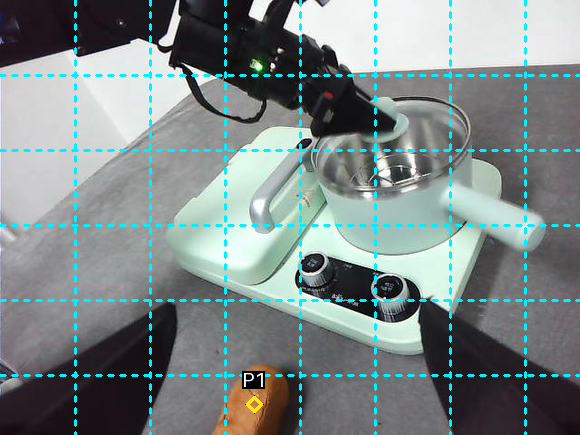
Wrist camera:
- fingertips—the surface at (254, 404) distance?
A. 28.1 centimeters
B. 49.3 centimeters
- A
